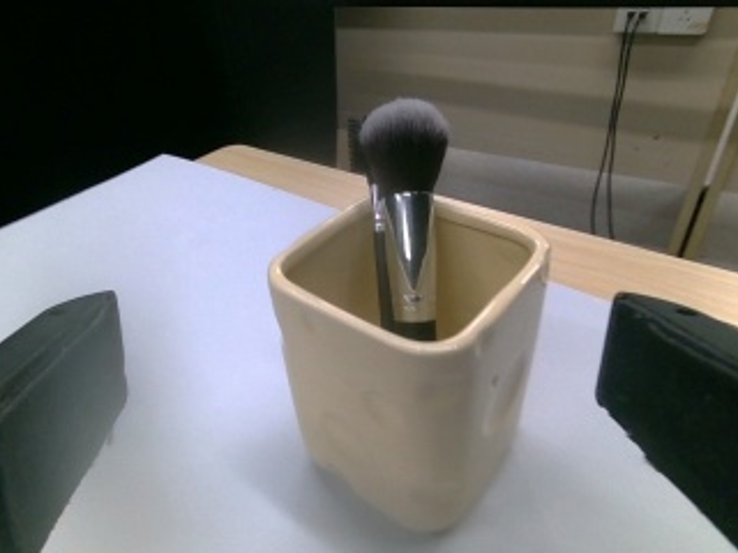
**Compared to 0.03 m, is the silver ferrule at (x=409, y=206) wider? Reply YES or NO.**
NO

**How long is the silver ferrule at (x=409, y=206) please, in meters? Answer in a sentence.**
Along its longest axis, the silver ferrule at (x=409, y=206) measures 0.050 m.

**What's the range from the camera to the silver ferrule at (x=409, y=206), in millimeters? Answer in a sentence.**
Looking through the camera, the silver ferrule at (x=409, y=206) is about 194 mm away.

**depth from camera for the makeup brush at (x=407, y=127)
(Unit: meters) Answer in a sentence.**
The estimated depth of the makeup brush at (x=407, y=127) from the camera is 0.188 m.

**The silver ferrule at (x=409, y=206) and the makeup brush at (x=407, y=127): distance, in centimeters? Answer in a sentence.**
In the real scene, the silver ferrule at (x=409, y=206) and the makeup brush at (x=407, y=127) are separated by 2.9 cm, point to point.

